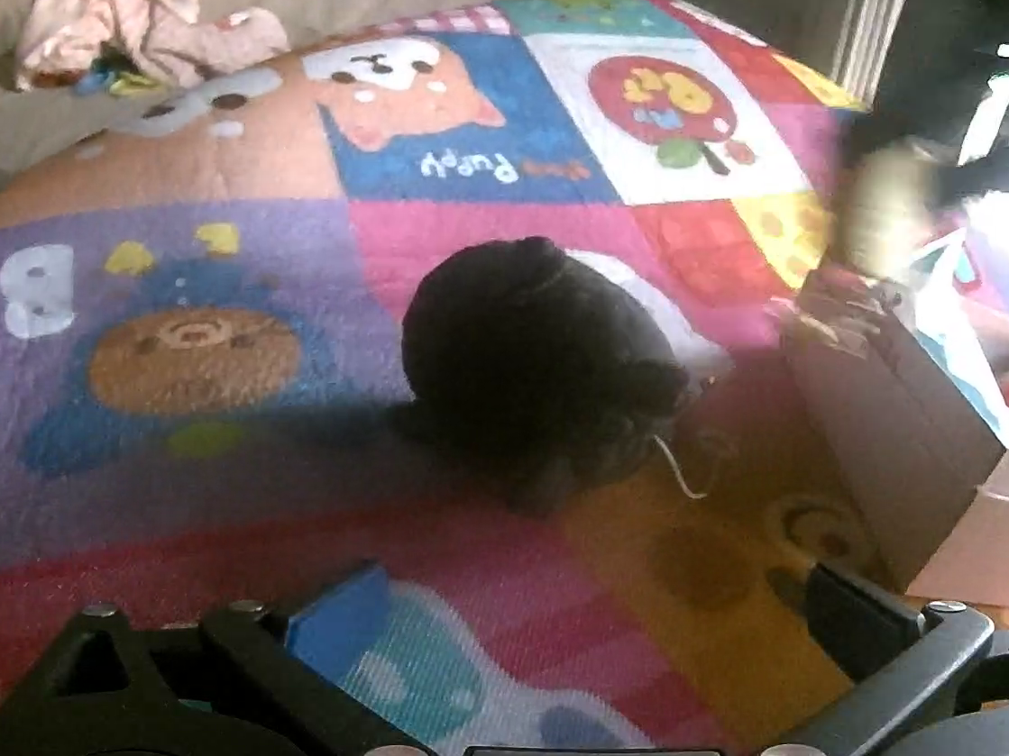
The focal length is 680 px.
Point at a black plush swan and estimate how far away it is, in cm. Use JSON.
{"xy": [544, 379], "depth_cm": 18.1}
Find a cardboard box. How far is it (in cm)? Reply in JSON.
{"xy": [979, 522], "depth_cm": 20.3}
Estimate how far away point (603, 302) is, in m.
0.186
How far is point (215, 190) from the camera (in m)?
0.281
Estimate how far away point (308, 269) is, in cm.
28.6
